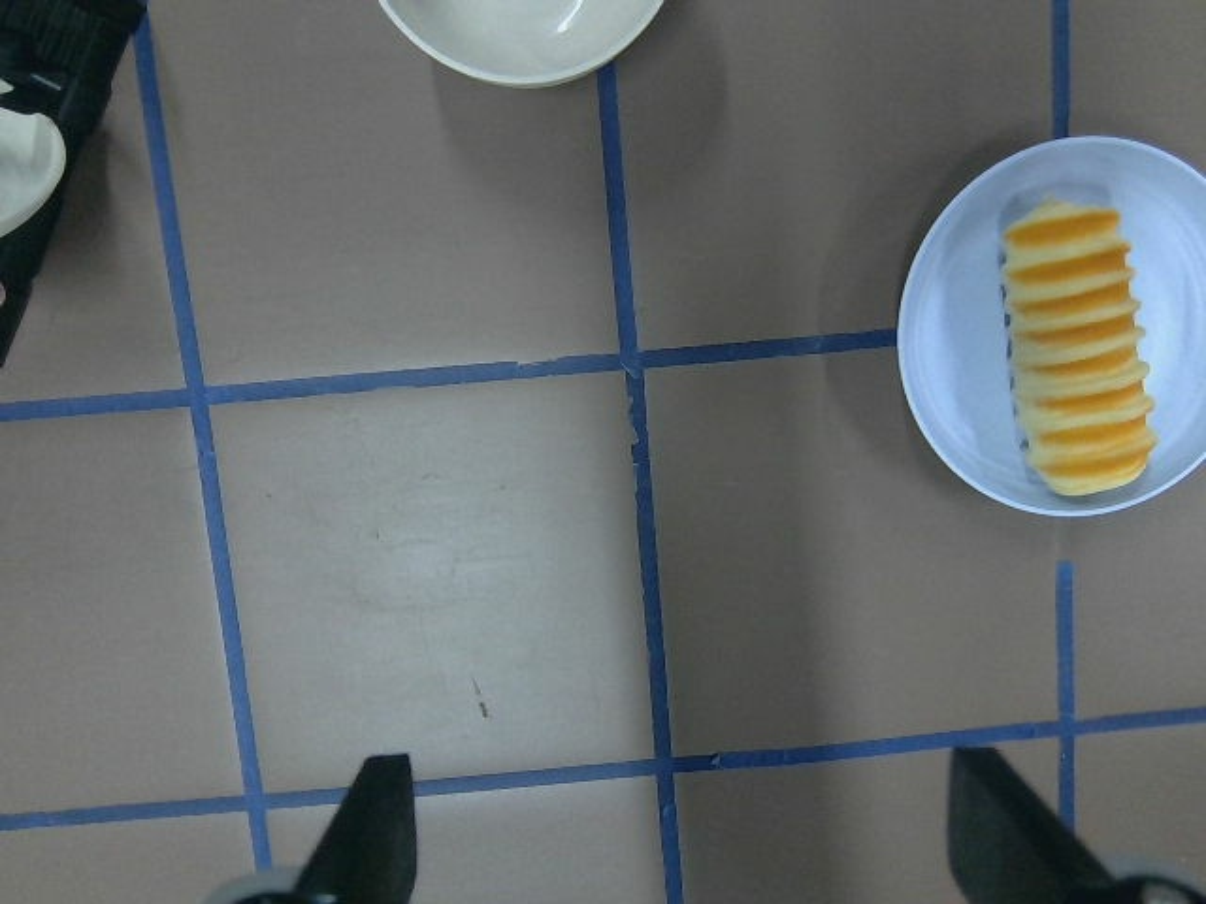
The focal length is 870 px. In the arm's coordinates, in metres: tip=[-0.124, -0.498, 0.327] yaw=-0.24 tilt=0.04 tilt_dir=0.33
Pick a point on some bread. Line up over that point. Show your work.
Bread: at (1082, 405)
Going straight down, the gripper lands at: (614, 503)
Gap right in the picture ≈ 0.239 m
Gap up in the picture ≈ 0.052 m
Picture right, in the arm's axes = (cos(yaw), sin(yaw)) = (cos(-0.24), sin(-0.24)) = (0.971, -0.238)
Picture up, in the arm's axes = (-sin(yaw), cos(yaw)) = (0.238, 0.971)
Move = gap right × picture right + gap up × picture up = 0.239 × (0.971, -0.238) + 0.052 × (0.238, 0.971) = (0.244, -0.006) m
New position = tip + move = (-0.124, -0.498) + (0.244, -0.006) = (0.120, -0.504) m
Length of the move = √(0.244² + (-0.006)²) = 0.244 m
Lined up before the move (within 0.02 m)? 0.244 ≥ 0.02, so no
